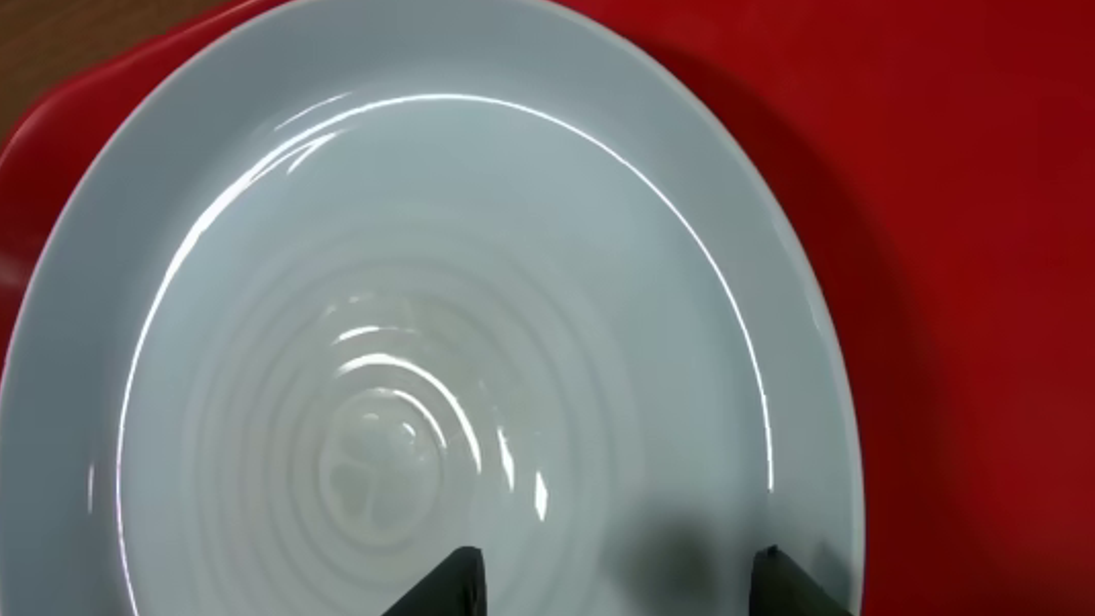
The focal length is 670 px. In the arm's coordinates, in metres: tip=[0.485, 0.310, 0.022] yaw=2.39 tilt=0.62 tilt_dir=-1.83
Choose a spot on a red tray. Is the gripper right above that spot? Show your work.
Red tray: pixel (1034, 277)
Going straight down, the gripper lands at: (647, 556)
Gap right in the picture ~ 0.060 m
Gap up in the picture ~ 0.045 m
Picture right, in the arm's axes = (cos(yaw), sin(yaw)) = (cos(2.39), sin(2.39)) = (-0.731, 0.683)
Picture up, in the arm's axes = (-sin(yaw), cos(yaw)) = (-0.683, -0.731)
Move = gap right * picture right + gap up * picture up = 0.060 * (-0.731, 0.683) + 0.045 * (-0.683, -0.731) = (-0.075, 0.008) m
New position = tip + move = (0.485, 0.310) + (-0.075, 0.008) = (0.410, 0.318) m
Length of the move = sqrt((-0.075)**2 + 0.008**2) = 0.075 m
Lined up (within 0.02 m)? 0.075 >= 0.02, so no
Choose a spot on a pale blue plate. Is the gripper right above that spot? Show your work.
Pale blue plate: pixel (379, 379)
Going straight down, the gripper lands at: (647, 556)
Gap right in the picture ~ -0.056 m
Gap up in the picture ~ 0.029 m
Picture right, in the arm's axes = (cos(yaw), sin(yaw)) = (cos(2.39), sin(2.39)) = (-0.731, 0.683)
Picture up, in the arm's axes = (-sin(yaw), cos(yaw)) = (-0.683, -0.731)
Move = gap right * picture right + gap up * picture up = -0.056 * (-0.731, 0.683) + 0.029 * (-0.683, -0.731) = (0.021, -0.059) m
New position = tip + move = (0.485, 0.310) + (0.021, -0.059) = (0.506, 0.251) m
Length of the move = sqrt(0.021**2 + (-0.059)**2) = 0.063 m
Lined up (within 0.02 m)? 0.063 >= 0.02, so no
